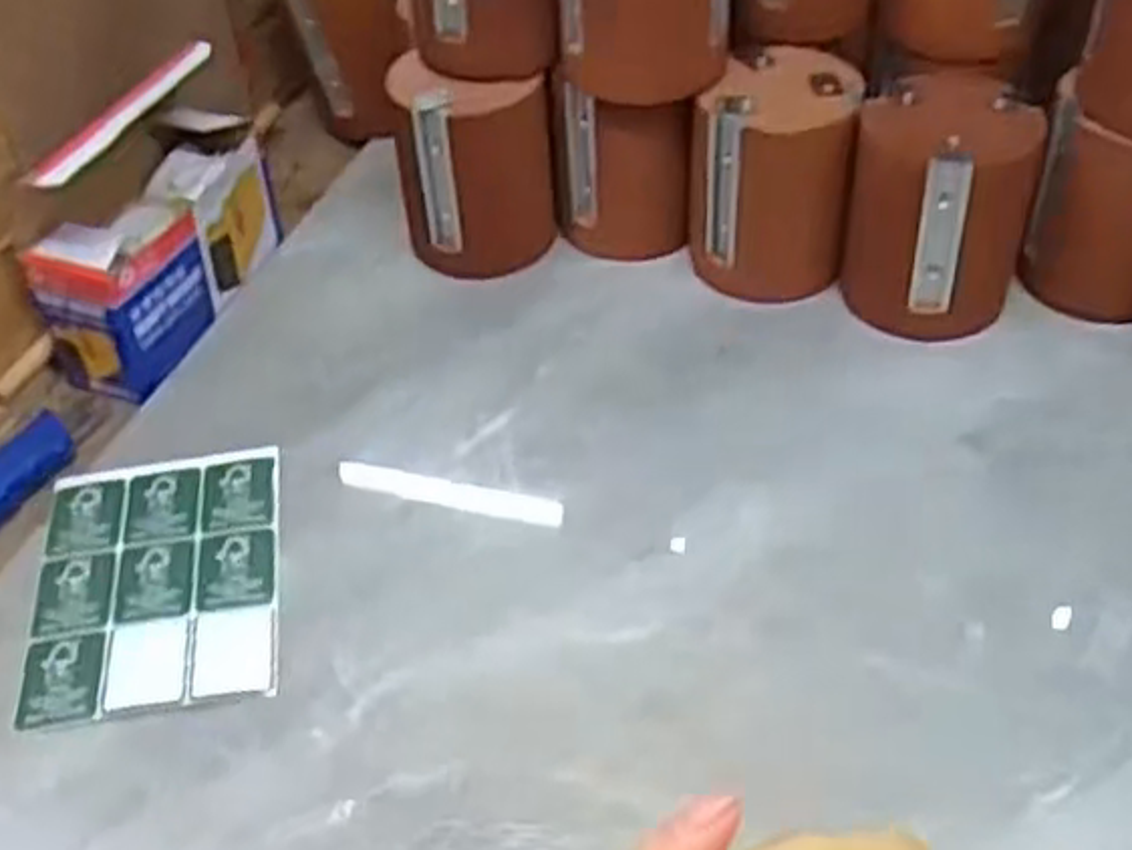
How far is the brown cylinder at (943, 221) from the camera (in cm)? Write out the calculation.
Opposite edges: (943, 71), (943, 341)
Actual size ≈ 12.7 cm
Apparent size = 341 - 71 = 270 px
Focal length ≈ 1280 px
Depth = focal length * actual size / apparent size = 1280 * 12.7 / 270 = 60.2 cm
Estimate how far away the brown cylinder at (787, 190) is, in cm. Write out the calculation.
Opposite edges: (787, 46), (748, 301)
Actual size ≈ 12.7 cm
Apparent size = sqrt((787 - 748)^2 + (301 - 46)^2) = 258 px
Depth = focal length * actual size / apparent size = 1280 * 12.7 / 258 = 63.0 cm
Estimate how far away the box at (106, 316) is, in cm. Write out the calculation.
Opposite edges: (90, 226), (141, 403)
Actual size ≈ 9.1 cm
Apparent size = sqrt((141 - 90)^2 + (403 - 226)^2) = 184 px
Depth = focal length * actual size / apparent size = 1280 * 9.1 / 184 = 63.3 cm
